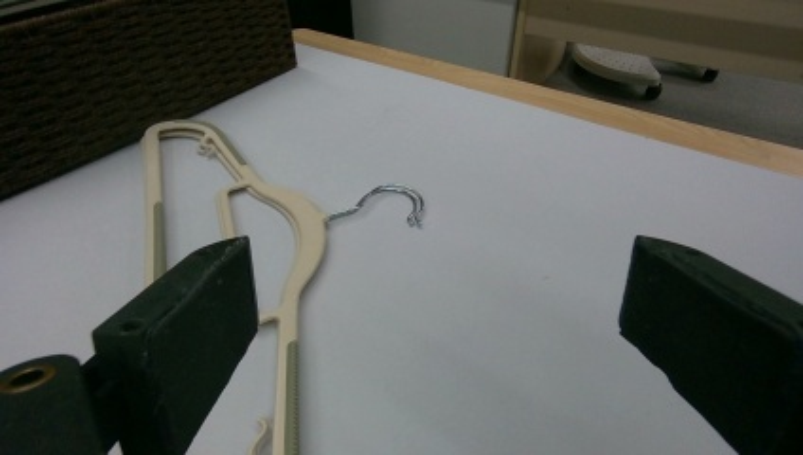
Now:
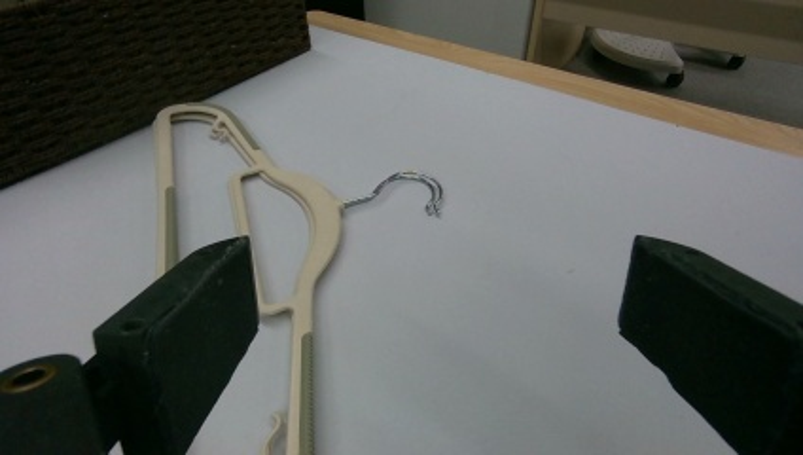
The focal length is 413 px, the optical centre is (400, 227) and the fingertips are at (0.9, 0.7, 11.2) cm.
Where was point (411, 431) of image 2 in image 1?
[396, 433]
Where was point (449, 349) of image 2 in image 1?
[434, 355]
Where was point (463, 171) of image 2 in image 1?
[444, 184]
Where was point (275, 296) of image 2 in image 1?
[262, 307]
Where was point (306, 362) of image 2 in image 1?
[291, 369]
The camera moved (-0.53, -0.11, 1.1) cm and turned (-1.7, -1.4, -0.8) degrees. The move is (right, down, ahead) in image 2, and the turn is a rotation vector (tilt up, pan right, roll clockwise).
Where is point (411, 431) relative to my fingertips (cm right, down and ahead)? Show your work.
In image 1: (396, 433)
Lens distortion: small
Corrected for the turn = (396, 433) rotated by (1.7, 1.4, 0.8) degrees = (403, 418)
Parallax in y = 418 - 431 = -13 px
Pixels from centre = 418 - 227 = 191 px
Depth = (focal length * move down - pixels from centre * move ahead) / parallax = (413 * (-0.11) - 191 * 1.1) / (-13) = (-45.43 - 210.1) / (-13) = -255.53 / (-13) = 19.7 cm
Right of the camera = (x - centre x) * depth / focal length = (411 - 400) * 19.7 / 413 = 0.5 cm
Down from the camera = (y - centre y) * depth / focal length = (431 - 227) * 19.7 / 413 = 9.7 cm
Offset = (right, down, depth) - fingertips = (0.5, 9.7, 19.7) - (0.9, 0.7, 11.2) = (-0.4, 9.0, 8.5) cm
Between the fingers? no
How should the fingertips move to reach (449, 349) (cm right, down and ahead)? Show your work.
In image 1: (434, 355)
Lens distortion: small
Corrected for the turn = (434, 355) rotated by (1.7, 1.4, 0.8) degrees = (442, 342)
Parallax in x = 442 - 449 = -7 px, too small to triangulate
Depth: about 23.2 cm
Right of the camera = (x - centre x) * depth / focal length = (449 - 400) * 23.2 / 413 = 2.8 cm
Down from the camera = (y - centre y) * depth / focal length = (349 - 227) * 23.2 / 413 = 6.9 cm
Offset = (right, down, depth) - fingertips = (2.8, 6.9, 23.2) - (0.9, 0.7, 11.2) = (1.9, 6.2, 12.0) cm
Between the fingers? no
